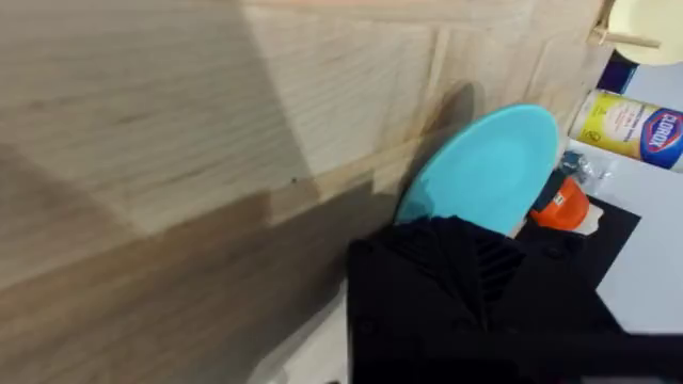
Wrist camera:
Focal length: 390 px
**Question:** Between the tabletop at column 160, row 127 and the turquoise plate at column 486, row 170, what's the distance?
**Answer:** Close to 167mm.

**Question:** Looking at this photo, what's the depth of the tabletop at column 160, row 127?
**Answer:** It's 73mm away.

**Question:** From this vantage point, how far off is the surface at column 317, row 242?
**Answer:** Close to 141mm.

